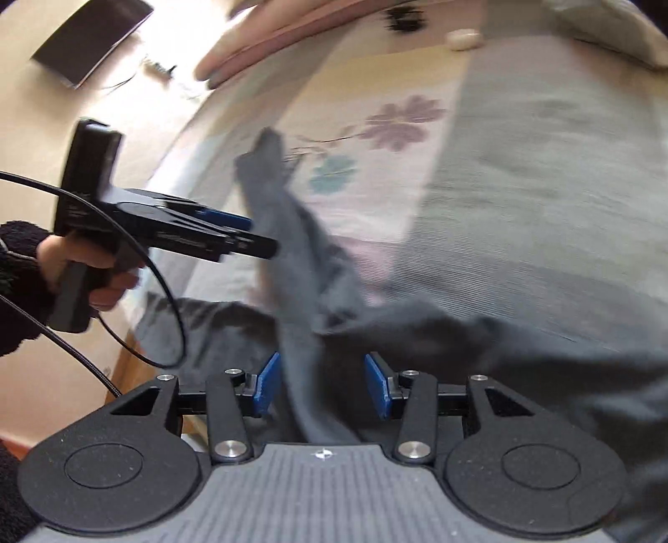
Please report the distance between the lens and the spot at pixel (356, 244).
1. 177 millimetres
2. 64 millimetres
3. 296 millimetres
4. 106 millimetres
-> 3
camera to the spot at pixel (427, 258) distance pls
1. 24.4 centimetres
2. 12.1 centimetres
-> 1
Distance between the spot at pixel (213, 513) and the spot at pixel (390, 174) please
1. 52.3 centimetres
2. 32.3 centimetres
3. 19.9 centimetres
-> 2
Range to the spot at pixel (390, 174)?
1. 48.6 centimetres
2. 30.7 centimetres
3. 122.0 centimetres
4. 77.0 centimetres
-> 2
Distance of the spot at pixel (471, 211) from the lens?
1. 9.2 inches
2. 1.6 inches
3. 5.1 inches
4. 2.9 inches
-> 1
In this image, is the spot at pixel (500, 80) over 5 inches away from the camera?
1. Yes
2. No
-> 1
